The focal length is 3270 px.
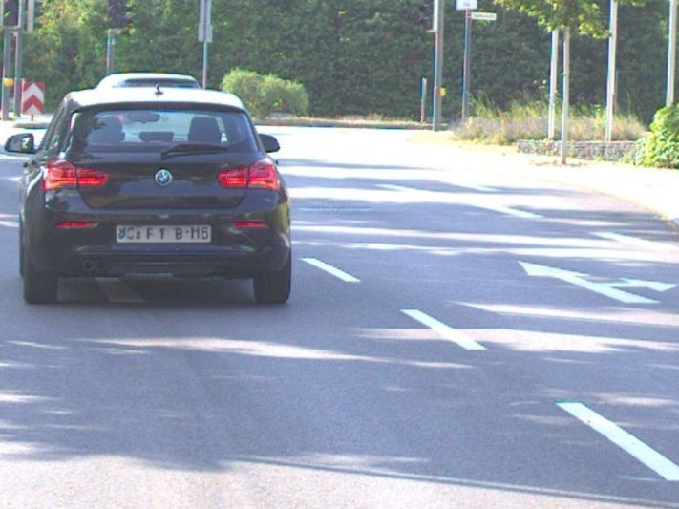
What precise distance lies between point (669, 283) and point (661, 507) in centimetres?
1292

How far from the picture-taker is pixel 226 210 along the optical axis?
68.5 ft

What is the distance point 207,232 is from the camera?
20.8 metres

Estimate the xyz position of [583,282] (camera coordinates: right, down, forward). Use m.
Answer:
(1.85, 0.20, 24.77)

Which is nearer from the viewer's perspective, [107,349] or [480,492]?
[480,492]

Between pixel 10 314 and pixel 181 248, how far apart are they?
3.79ft

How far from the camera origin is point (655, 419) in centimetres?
1484

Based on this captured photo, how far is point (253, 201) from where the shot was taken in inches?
827

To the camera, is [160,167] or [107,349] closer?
[107,349]

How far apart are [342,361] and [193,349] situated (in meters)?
1.06

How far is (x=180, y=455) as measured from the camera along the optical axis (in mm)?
13316

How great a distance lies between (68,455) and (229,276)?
768 cm

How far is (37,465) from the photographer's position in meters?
12.9

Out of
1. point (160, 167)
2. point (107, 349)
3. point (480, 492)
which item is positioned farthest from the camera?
point (160, 167)

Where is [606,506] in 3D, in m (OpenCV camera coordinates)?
(0.97, 0.91, 11.88)

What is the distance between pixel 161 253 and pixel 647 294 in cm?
429

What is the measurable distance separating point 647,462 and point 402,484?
1245mm

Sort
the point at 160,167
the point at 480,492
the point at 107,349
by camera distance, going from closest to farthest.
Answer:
the point at 480,492
the point at 107,349
the point at 160,167

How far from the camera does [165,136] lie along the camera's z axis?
828 inches

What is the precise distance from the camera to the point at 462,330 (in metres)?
19.8

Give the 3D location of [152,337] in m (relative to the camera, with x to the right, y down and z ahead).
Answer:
(-1.08, 0.48, 18.93)

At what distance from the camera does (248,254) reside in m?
20.9

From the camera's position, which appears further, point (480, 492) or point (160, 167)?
point (160, 167)
